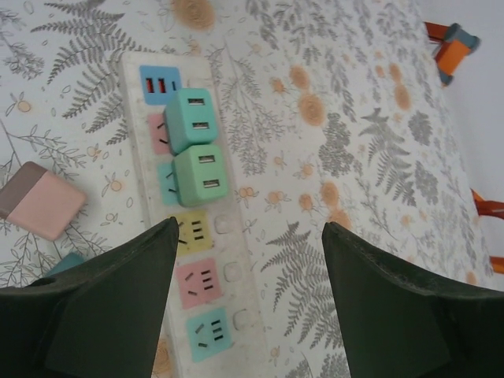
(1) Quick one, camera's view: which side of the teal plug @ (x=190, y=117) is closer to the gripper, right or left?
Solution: right
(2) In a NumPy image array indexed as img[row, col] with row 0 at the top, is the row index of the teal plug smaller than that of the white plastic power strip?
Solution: yes
